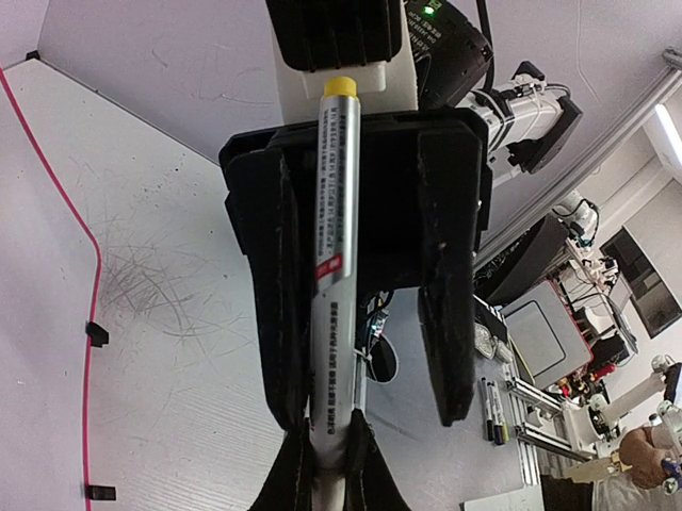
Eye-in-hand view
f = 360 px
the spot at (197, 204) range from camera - 54 centimeters
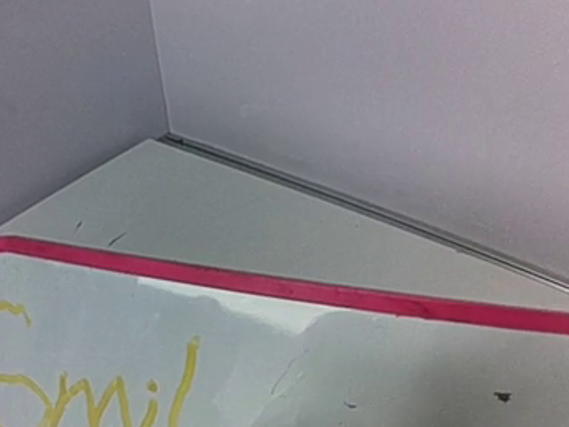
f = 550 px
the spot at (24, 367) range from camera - 17 centimeters
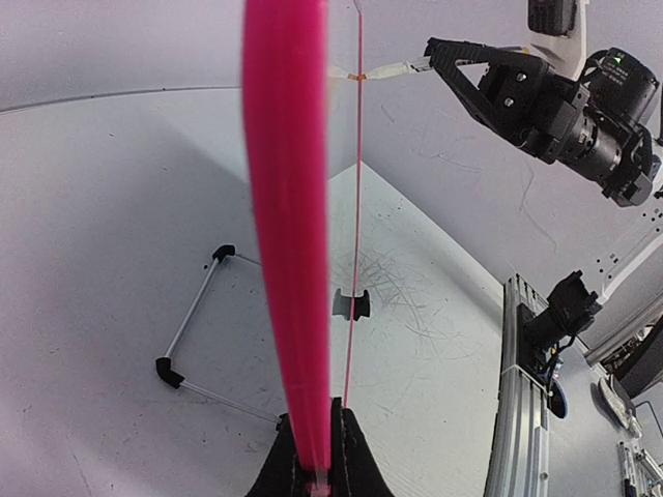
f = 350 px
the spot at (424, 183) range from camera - 72 centimeters
